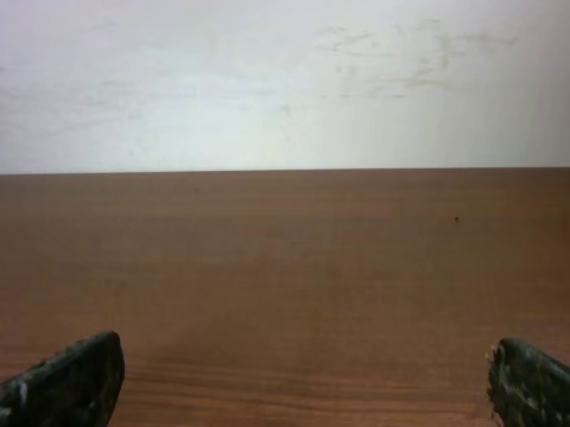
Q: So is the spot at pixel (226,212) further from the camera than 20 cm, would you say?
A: yes
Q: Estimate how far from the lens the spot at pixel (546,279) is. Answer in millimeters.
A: Roughly 354 mm.
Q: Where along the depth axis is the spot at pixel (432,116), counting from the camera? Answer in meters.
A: Maybe 0.562 m.
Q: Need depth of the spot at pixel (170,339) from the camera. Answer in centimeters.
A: That's 33.2 cm.
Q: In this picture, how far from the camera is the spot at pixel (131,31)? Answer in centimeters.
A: Estimated at 56.4 cm.
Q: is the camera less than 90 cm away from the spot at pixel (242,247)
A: yes
